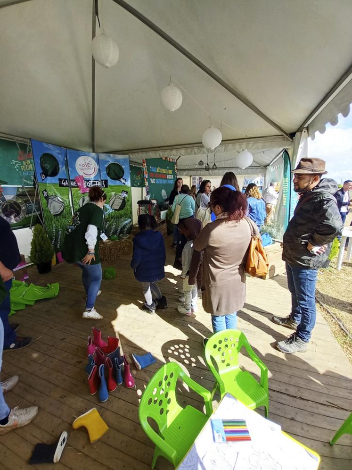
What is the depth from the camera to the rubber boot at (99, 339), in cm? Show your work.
Edges: (92, 328), (103, 349)
True size across the line of sight ≈ 24.1 cm
Size in the image = sqrt((103 - 92)^2 + (349 - 328)^2) = 24 px
Focal length ≈ 200 px
Depth = focal length * true size / size in the image = 200 * 24.1 / 24 = 200.8 cm
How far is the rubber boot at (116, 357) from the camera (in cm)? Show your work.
Edges: (116, 347), (122, 366)
True size across the line of sight ≈ 18.3 cm
Size in the image = sqrt((122 - 116)^2 + (366 - 347)^2) = 20 px
Depth = focal length * true size / size in the image = 200 * 18.3 / 20 = 183.0 cm
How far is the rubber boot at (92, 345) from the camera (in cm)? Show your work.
Edges: (91, 336), (91, 355)
True size across the line of sight ≈ 18.8 cm
Size in the image = 355 - 336 = 19 px
Depth = focal length * true size / size in the image = 200 * 18.8 / 19 = 197.9 cm
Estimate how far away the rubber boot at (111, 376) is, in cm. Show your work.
Edges: (108, 357), (110, 392)
True size across the line of sight ≈ 31.0 cm
Size in the image = sqrt((110 - 108)^2 + (392 - 357)^2) = 35 px
Depth = focal length * true size / size in the image = 200 * 31.0 / 35 = 177.1 cm
